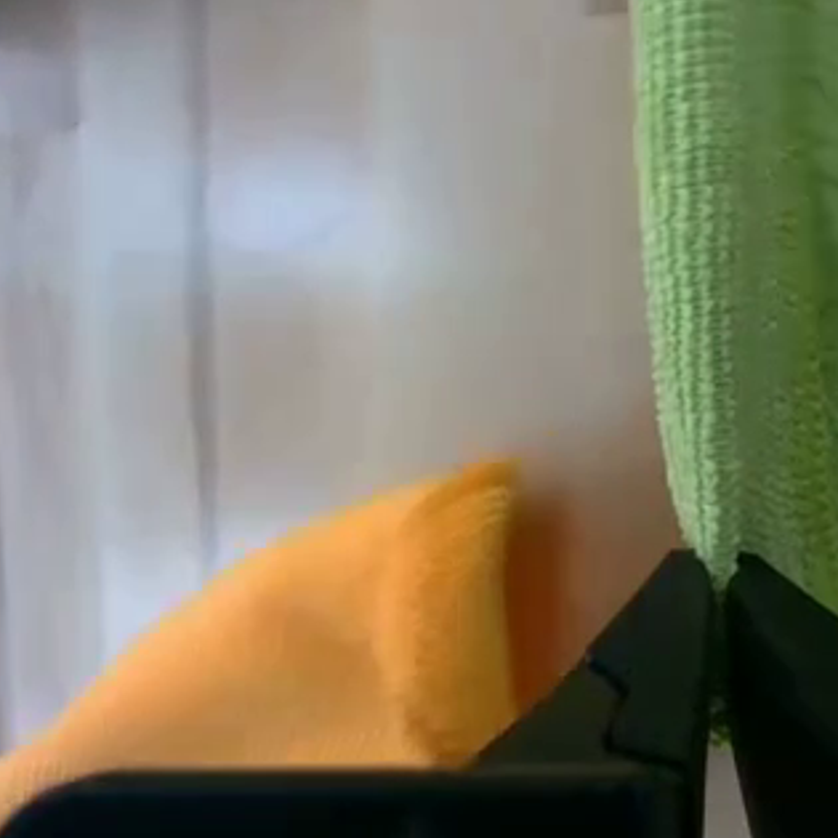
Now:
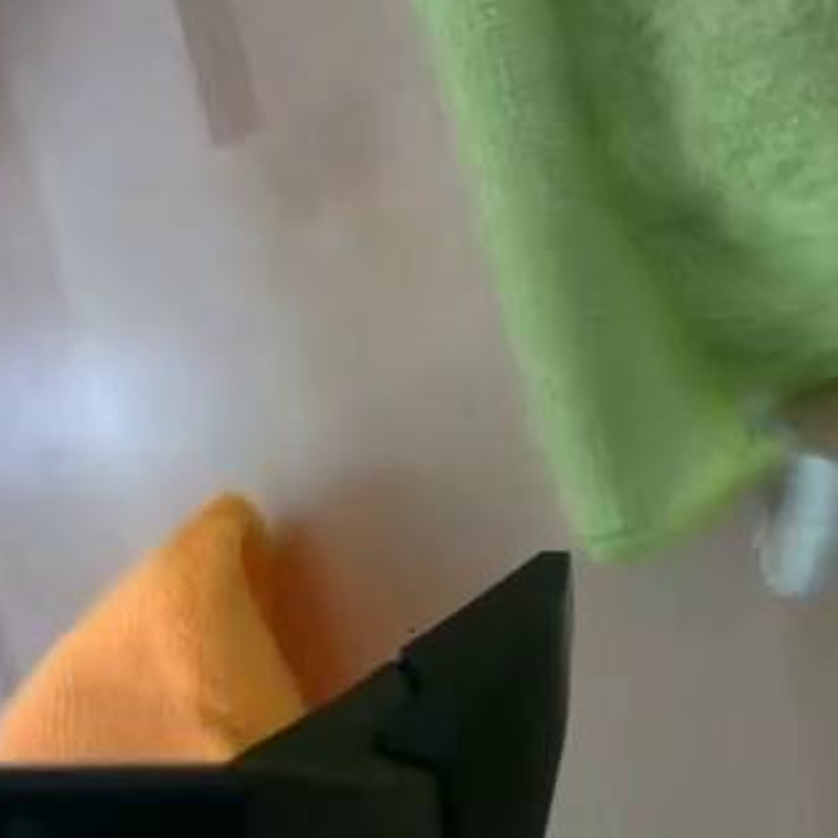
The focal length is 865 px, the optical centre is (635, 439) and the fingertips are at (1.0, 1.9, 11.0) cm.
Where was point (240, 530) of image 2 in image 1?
[506, 501]
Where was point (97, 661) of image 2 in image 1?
[311, 583]
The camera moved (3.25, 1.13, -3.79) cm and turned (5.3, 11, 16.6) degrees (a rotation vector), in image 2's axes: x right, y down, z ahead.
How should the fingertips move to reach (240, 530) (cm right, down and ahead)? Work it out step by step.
Match in image 1: (506, 501)
Lens distortion: small
Without the rotation = (506, 501) rotated by (-5.3, -11, -16.6) degrees = (365, 648)
Parallax in x = 365 - 240 = 125 px
Pixels from centre = 365 - 635 = -270 px
Depth = (focal length * move right - pixels from centre * move ahead) / parallax = (865 * 3.25 - (-270) * (-3.79)) / 125 = (2811.25 - 1023.3) / 125 = 1787.95 / 125 = 14.3 cm
Right of the camera = (x - centre x) * depth / focal length = (240 - 635) * 14.3 / 865 = -6.5 cm
Down from the camera = (y - centre y) * depth / focal length = (530 - 439) * 14.3 / 865 = 1.5 cm
Offset = (right, down, depth) - fingertips = (-6.5, 1.5, 14.3) - (1.0, 1.9, 11.0) = (-7.5, -0.4, 3.3) cm
Would the fingertips close on that exact spot? no
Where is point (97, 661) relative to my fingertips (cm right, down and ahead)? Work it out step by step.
Match in image 1: (311, 583)
Lens distortion: small
Without the rotation = (311, 583) rotated by (-5.3, -11, -16.6) degrees = (171, 807)
Parallax in y = 807 - 661 = 146 px
Pixels from centre = 807 - 439 = 368 px
Depth = (focal length * move down - pixels from centre * move ahead) / parallax = (865 * 1.13 - 368 * (-3.79)) / 146 = (977.45 - (-1394.72)) / 146 = 2372.17 / 146 = 16.2 cm
Right of the camera = (x - centre x) * depth / focal length = (97 - 635) * 16.2 / 865 = -10.1 cm
Down from the camera = (y - centre y) * depth / focal length = (661 - 439) * 16.2 / 865 = 4.2 cm
Offset = (right, down, depth) - fingertips = (-10.1, 4.2, 16.2) - (1.0, 1.9, 11.0) = (-11.1, 2.3, 5.2) cm
Would the fingertips close on that exact spot? no
